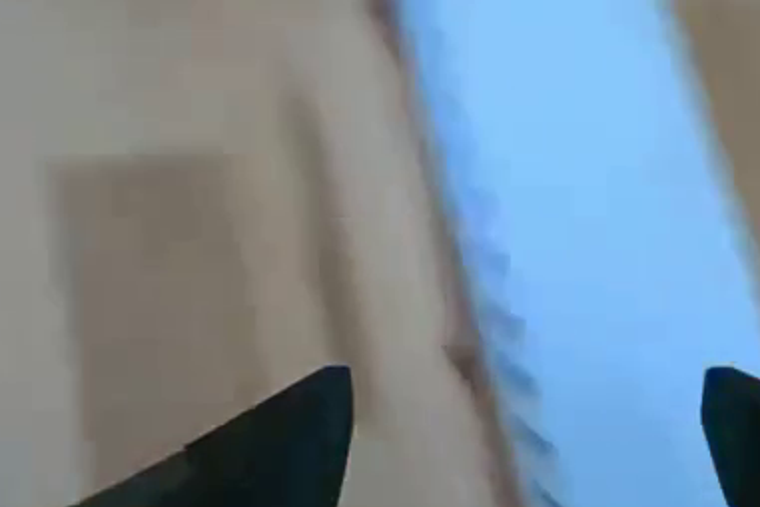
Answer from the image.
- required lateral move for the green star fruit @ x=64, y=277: not in view
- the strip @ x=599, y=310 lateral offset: 2.2 centimeters to the right
